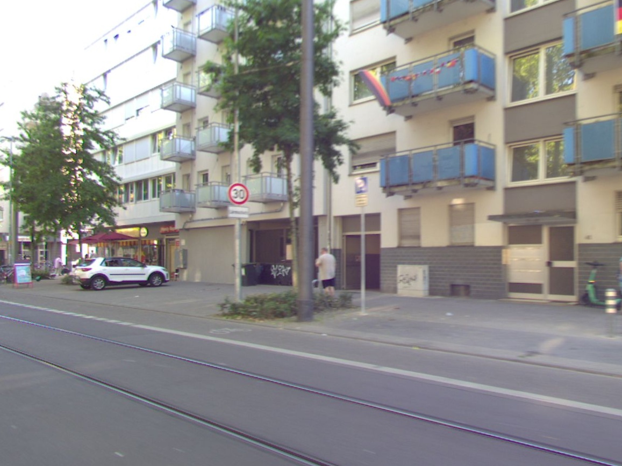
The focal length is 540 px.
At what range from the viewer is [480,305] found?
1498 cm

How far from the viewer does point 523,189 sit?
15482 mm

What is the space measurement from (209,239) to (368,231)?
11316 mm

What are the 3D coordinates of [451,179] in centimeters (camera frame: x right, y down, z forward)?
(462, -172, 1717)

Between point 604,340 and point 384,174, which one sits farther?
point 384,174

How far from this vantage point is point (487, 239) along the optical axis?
16234mm

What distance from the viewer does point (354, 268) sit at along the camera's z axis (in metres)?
22.3

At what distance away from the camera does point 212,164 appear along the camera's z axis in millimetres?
28632

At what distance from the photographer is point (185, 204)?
1166 inches

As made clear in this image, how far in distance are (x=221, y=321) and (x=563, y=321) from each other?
8.22 meters

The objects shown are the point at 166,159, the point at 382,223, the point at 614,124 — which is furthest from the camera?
the point at 166,159

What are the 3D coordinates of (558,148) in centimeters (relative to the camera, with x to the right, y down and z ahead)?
(725, -242, 1498)

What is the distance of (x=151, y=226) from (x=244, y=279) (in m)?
13.4

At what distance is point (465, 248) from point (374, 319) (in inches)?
214

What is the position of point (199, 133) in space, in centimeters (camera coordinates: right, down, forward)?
(-530, -470, 2715)

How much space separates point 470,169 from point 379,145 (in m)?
5.44

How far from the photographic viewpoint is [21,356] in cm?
881

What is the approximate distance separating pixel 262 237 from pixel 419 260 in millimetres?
11038

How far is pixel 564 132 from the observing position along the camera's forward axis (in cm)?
1459

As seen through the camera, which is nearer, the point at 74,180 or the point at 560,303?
the point at 560,303

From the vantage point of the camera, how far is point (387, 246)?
63.7 ft

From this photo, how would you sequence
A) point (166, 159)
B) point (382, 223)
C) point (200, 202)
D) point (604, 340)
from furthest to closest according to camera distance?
point (166, 159) > point (200, 202) > point (382, 223) > point (604, 340)

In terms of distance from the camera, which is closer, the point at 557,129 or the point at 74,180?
the point at 557,129
